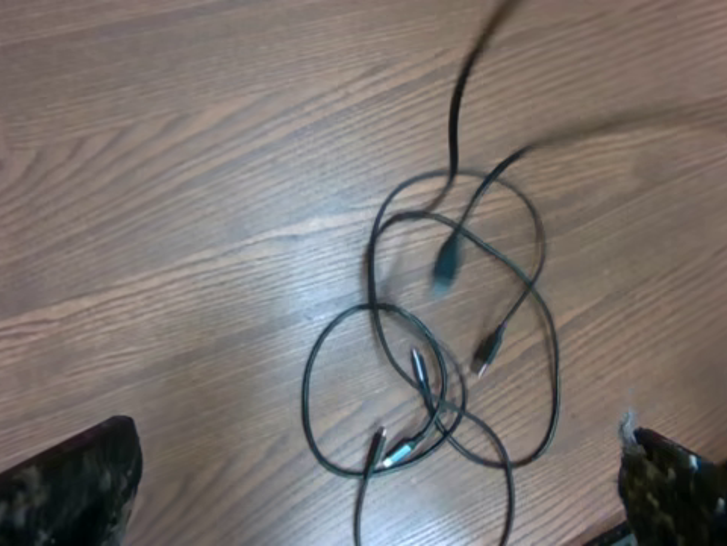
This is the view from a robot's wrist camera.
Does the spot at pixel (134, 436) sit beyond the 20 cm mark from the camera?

No

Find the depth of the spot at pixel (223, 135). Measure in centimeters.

43.0

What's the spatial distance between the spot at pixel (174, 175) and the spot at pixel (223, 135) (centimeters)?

5.3

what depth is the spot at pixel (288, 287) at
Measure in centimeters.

42.6

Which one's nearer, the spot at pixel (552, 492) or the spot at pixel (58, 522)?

spot at pixel (58, 522)

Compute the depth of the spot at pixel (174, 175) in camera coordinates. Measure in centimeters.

42.0

